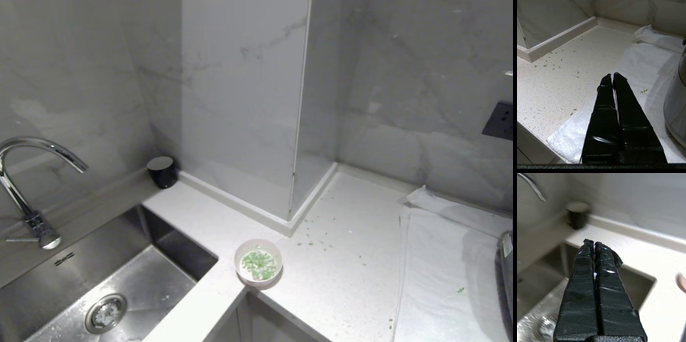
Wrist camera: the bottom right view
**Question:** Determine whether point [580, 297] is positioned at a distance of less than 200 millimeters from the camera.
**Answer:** Yes.

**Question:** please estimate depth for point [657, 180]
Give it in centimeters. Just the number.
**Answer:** 58.5

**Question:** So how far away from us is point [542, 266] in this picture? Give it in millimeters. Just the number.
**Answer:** 646

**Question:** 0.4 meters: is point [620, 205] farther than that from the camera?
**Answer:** Yes.

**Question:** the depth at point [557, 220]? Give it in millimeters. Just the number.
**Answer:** 777

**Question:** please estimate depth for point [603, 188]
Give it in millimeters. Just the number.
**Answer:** 694

